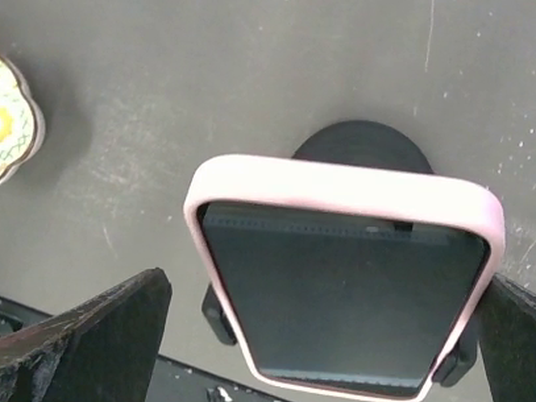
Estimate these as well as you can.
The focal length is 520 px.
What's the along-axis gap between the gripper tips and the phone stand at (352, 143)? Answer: The phone stand at (352, 143) is 189 mm ahead.
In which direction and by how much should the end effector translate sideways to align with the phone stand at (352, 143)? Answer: That's 18 mm right.
